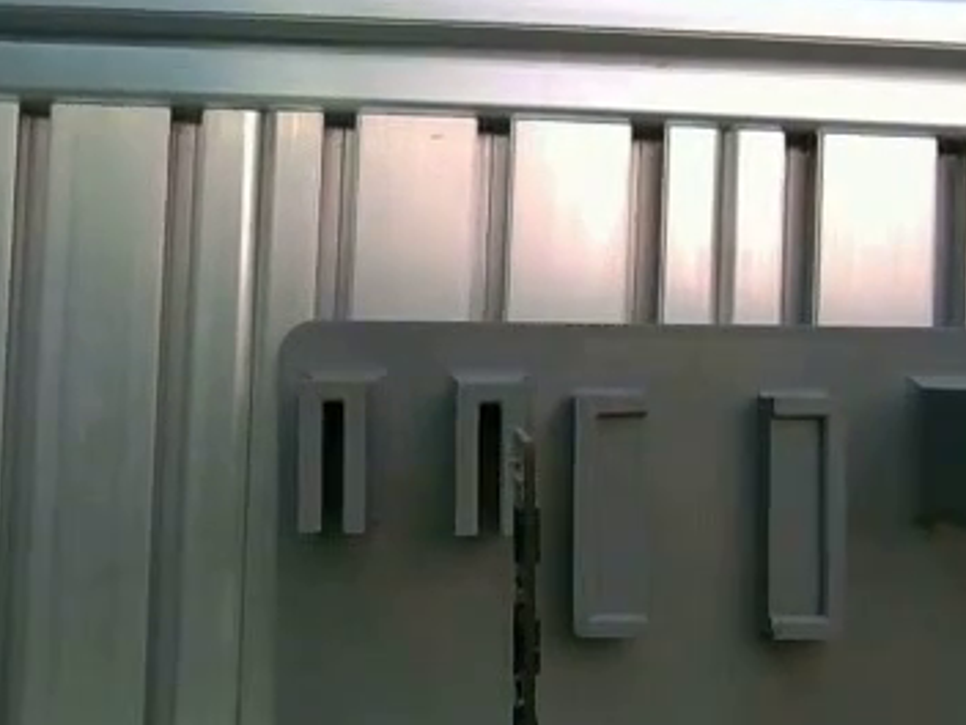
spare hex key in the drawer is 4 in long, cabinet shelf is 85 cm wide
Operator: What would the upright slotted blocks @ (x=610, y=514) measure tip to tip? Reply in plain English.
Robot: At full length, the upright slotted blocks @ (x=610, y=514) measures close to 5.8 cm.
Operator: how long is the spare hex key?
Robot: The spare hex key is 4 in long.
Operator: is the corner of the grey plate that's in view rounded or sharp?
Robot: rounded
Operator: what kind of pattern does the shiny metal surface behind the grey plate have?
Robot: parallel grooves
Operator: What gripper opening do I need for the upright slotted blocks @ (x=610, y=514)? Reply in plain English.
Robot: The width across the upright slotted blocks @ (x=610, y=514) works out to 1.9 cm.
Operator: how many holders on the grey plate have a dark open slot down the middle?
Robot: two
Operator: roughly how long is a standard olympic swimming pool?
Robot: 50 metres
